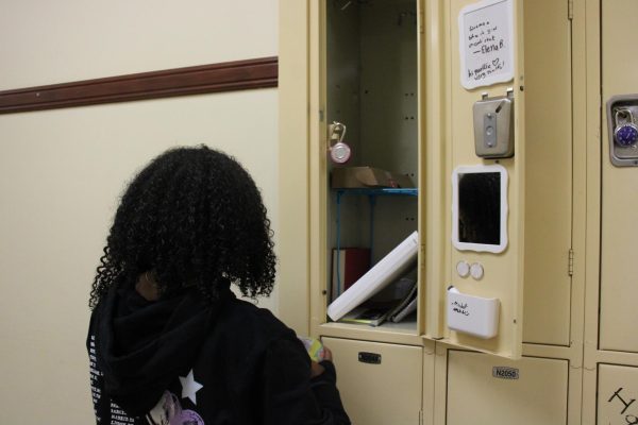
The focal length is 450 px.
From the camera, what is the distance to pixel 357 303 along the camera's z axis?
1211 millimetres

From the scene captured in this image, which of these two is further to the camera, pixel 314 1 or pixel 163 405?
pixel 314 1

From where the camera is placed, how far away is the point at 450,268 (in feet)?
3.51

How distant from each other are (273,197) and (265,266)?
57 cm

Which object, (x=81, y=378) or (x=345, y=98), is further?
(x=81, y=378)

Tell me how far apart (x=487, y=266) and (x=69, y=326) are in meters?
1.73

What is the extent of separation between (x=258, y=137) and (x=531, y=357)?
3.50 ft

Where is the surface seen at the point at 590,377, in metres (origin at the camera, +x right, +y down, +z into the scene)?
(0.61, 0.37, 1.01)

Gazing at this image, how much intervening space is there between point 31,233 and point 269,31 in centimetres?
138

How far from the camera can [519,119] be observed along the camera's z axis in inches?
36.1

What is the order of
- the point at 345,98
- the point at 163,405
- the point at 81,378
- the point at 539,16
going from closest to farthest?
the point at 163,405
the point at 539,16
the point at 345,98
the point at 81,378

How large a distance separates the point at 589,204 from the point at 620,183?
3.0 inches

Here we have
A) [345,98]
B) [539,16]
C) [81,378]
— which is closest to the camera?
[539,16]

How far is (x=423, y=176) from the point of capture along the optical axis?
1106 millimetres

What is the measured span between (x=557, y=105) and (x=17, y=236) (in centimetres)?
218

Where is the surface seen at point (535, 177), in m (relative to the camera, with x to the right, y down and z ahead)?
(0.50, -0.08, 1.05)

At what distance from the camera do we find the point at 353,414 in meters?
1.18

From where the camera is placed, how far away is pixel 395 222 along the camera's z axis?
1.51 m

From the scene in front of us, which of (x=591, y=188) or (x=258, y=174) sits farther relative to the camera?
(x=258, y=174)

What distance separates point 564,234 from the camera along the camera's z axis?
1027 mm

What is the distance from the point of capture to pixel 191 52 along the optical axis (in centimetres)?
167

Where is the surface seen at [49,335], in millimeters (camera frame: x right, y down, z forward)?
(-1167, 532, 1949)

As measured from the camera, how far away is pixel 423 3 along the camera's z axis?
111 cm
